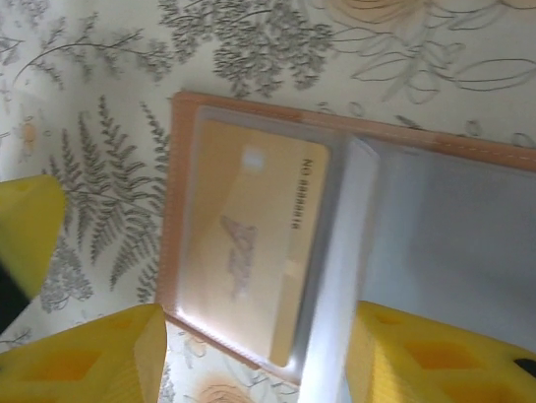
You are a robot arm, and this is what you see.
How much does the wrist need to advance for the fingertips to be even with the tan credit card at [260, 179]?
about 65 mm
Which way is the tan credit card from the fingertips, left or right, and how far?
right by 4 mm
